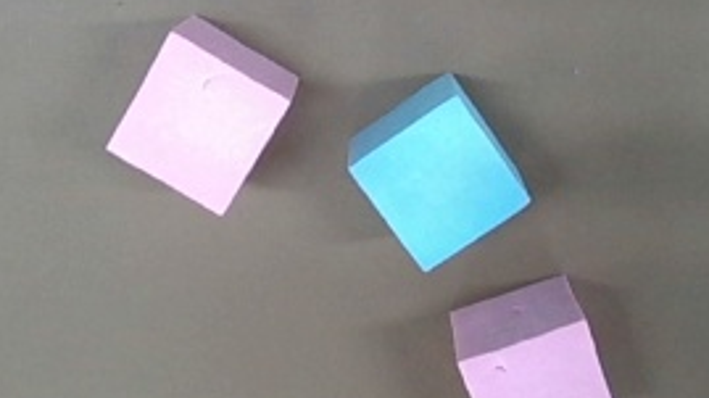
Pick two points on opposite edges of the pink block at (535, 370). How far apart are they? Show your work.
Actual span ≈ 6.1 cm
Edges: (470, 392), (593, 351)
Span in pixels = √((593 - 470)² + (392 - 351)²) = 130 px
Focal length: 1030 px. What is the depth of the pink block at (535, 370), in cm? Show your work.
Distance = focal length · actual span / span in pixels = 1030 · 6.1 / 130 = 48.3 cm
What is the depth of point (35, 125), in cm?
51.2
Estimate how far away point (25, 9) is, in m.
0.497
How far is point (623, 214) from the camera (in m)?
0.521
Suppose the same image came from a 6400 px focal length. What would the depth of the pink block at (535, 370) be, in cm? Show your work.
Distance = focal length · actual span / span in pixels = 6400 · 6.1 / 130 = 300.3 cm
